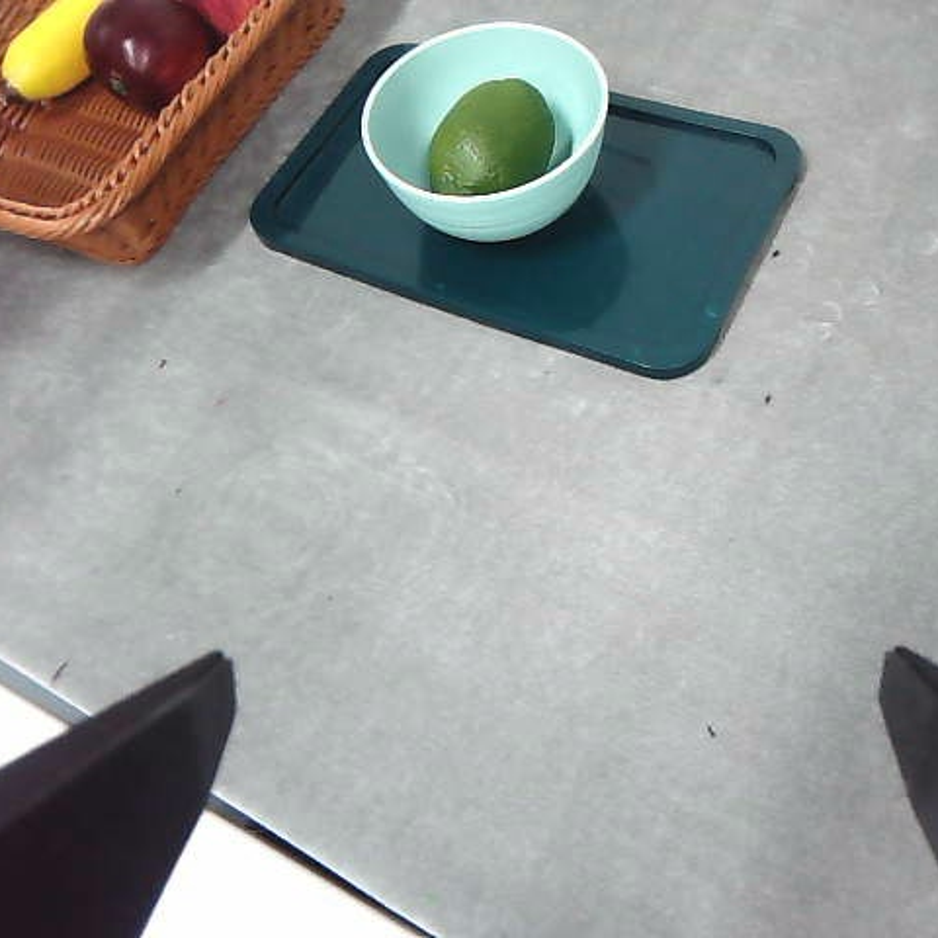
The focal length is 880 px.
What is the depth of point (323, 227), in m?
0.479
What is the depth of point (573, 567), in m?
0.373
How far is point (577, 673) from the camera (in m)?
0.352
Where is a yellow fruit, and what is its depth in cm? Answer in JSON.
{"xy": [49, 51], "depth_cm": 50.8}
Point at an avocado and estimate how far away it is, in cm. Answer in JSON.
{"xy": [493, 137], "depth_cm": 40.9}
